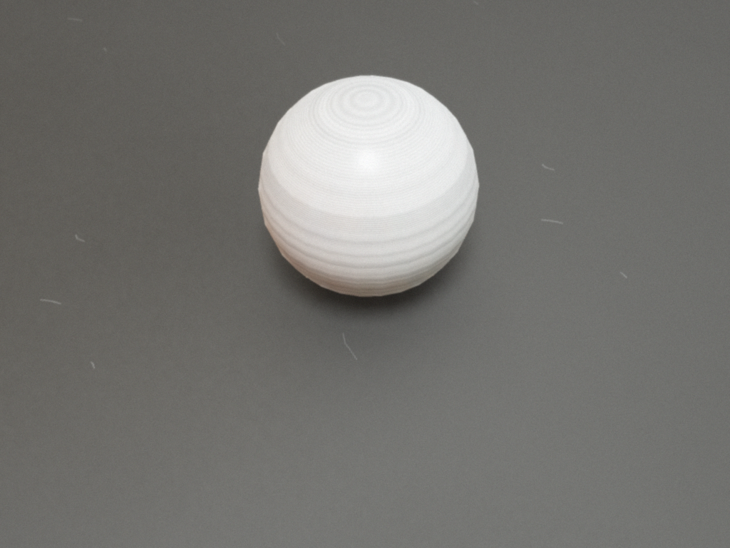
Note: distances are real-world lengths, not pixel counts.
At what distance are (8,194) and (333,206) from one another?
149mm

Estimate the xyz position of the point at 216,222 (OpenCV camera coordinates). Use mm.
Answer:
(-53, -18, 276)

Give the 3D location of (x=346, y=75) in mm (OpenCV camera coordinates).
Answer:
(-8, -85, 331)

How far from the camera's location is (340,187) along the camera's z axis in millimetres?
205

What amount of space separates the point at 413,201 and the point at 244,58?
16.7 cm

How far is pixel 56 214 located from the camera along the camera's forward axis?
0.919 ft

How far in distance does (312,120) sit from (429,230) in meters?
0.044

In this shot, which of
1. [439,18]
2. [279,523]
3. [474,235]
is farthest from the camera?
[439,18]

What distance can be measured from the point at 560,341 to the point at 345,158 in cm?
9.0

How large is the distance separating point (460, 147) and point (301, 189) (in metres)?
0.047

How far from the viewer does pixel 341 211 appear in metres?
0.206

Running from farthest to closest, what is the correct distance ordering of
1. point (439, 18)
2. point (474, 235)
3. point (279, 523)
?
1. point (439, 18)
2. point (474, 235)
3. point (279, 523)

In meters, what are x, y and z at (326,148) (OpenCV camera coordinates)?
(-0.010, -0.034, 0.207)

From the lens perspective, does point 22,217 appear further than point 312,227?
Yes

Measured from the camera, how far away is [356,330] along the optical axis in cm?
24.4

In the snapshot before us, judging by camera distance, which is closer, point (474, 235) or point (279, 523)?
point (279, 523)

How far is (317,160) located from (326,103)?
0.060ft

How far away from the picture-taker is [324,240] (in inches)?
8.33

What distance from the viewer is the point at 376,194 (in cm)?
20.5

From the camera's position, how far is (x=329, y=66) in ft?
1.101

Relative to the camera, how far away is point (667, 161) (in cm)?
29.2

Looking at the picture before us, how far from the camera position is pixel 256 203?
282mm
